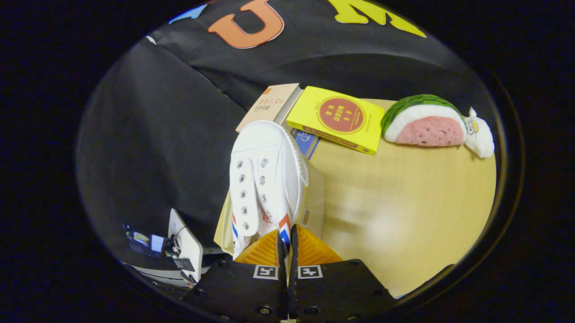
Give me the direct distance from point (324, 114) to point (372, 257). I need it in cm. Return JSON.
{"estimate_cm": 46.3}

How far does point (323, 110) sit from point (361, 189)? I need it in cm. Return JSON.
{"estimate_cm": 27.3}

Compute the depth of point (372, 257) in camera coordinates. I need it in cm. Return JSON.
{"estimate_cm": 24.4}

